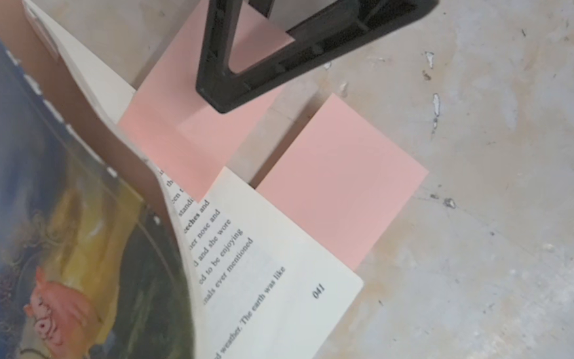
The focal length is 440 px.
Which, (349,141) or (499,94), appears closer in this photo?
(349,141)

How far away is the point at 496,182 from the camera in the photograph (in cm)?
21.1

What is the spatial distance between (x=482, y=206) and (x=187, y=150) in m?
0.124

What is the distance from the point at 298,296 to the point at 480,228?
0.080 m

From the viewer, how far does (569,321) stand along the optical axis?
0.207 metres

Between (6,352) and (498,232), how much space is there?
207mm

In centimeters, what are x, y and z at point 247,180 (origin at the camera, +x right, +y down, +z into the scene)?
(-1.8, 0.0, 19.3)

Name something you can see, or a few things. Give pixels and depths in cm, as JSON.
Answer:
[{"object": "bench", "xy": [563, 282], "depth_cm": 20.9}, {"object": "pink sticky note", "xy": [188, 140], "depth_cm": 18.3}]

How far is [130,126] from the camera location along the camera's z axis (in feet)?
0.586

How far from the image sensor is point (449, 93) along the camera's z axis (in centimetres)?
21.4

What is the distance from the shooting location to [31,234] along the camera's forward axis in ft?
0.547

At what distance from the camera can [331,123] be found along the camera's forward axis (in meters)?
0.197

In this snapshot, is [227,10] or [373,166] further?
[373,166]

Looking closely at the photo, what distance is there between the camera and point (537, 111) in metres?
0.219

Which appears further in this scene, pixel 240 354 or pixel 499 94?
pixel 499 94

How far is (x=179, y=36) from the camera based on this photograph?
18.9 centimetres

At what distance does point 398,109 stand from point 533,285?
82 mm

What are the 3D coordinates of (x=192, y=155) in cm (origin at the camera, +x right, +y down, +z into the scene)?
(-4.0, -0.9, 18.3)
